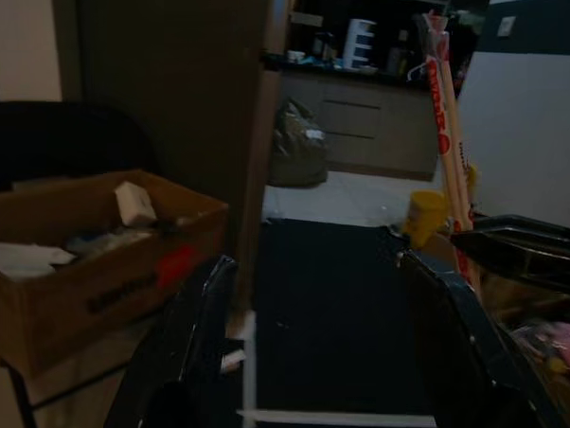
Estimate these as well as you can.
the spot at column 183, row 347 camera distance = 7.1 centimeters
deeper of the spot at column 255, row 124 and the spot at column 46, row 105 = The spot at column 255, row 124
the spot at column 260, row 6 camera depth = 95.1 centimeters
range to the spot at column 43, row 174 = 84.9 centimeters
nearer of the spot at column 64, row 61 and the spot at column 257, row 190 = The spot at column 64, row 61
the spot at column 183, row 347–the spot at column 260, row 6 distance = 103.2 centimeters
